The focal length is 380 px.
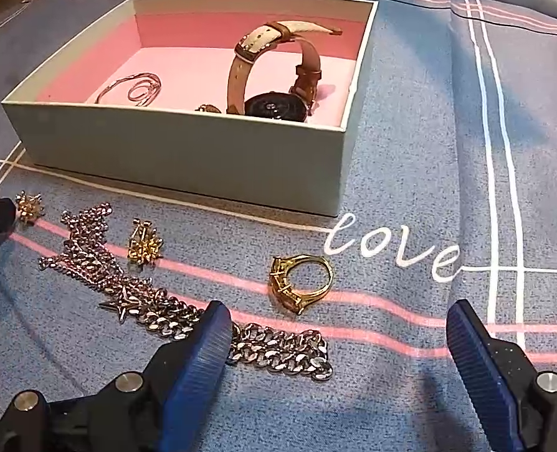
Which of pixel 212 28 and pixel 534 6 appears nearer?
pixel 212 28

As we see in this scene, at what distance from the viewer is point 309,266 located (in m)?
0.156

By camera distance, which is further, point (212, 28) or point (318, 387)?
point (212, 28)

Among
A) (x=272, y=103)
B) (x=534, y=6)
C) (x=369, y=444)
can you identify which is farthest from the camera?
(x=534, y=6)

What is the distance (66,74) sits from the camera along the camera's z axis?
22.0 centimetres

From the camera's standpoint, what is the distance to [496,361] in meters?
0.079

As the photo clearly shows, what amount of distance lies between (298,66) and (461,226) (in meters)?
0.127

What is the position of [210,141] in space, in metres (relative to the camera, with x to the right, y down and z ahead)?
(-0.028, -0.034, 0.153)

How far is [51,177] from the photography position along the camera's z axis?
202 mm

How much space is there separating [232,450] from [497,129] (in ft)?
0.770

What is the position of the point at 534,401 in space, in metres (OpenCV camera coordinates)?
(0.054, 0.040, 0.064)

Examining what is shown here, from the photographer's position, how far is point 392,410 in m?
0.119

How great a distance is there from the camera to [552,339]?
0.129 meters

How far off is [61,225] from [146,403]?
0.459 feet

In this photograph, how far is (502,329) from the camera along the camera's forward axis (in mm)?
138

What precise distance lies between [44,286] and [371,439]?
156 millimetres

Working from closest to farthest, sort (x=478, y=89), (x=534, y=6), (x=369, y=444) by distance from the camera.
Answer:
(x=369, y=444), (x=478, y=89), (x=534, y=6)

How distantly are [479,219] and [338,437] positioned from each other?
12.7cm

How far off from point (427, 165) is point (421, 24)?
7.16 inches

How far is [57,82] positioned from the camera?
213 mm

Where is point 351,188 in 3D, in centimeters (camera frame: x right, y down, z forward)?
(3.5, -1.8, 18.1)

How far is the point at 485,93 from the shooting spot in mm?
238
